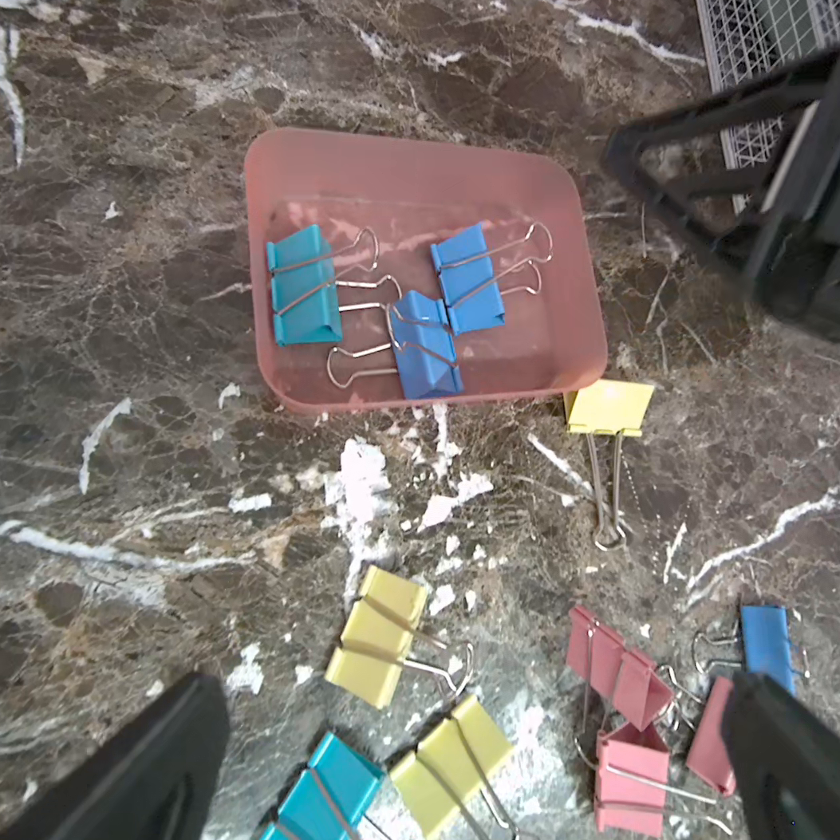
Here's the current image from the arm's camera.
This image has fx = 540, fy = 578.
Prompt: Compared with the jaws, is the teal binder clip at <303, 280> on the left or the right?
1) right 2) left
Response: 2)

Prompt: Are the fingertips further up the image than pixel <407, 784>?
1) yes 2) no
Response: 1)

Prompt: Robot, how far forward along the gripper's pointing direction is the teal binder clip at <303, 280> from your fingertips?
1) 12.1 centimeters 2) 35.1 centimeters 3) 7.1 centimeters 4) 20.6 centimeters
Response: 4)

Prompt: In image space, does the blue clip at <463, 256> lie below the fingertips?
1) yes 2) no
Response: 2)

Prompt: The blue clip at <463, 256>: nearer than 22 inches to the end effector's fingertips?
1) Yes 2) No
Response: 1)

